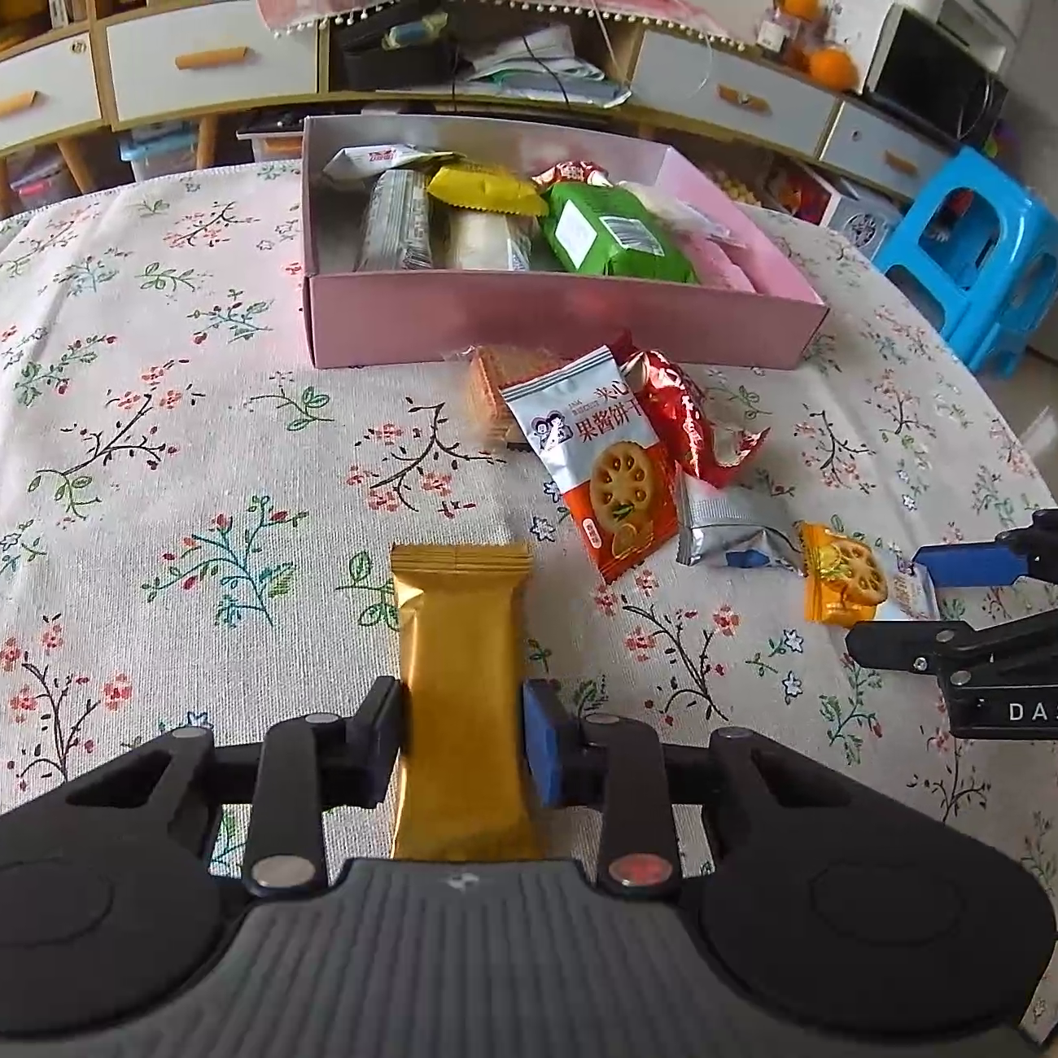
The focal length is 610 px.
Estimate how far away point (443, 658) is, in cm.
14.7
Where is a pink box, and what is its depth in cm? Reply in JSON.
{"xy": [364, 317], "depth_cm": 20.9}
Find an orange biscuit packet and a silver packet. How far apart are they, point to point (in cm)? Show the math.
Orange biscuit packet: at (580, 417), depth ≈ 19.4 cm
Silver packet: at (730, 526), depth ≈ 19.4 cm
Offset across the image ≈ 6.4 cm
Depth offset = 19.4 - 19.4 = 0.0 cm
Total distance = √(offset across the image² + depth offset²) = √(6.4² + 0.0²) = 6.4 cm
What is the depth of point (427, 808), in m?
0.126
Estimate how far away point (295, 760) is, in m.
0.086
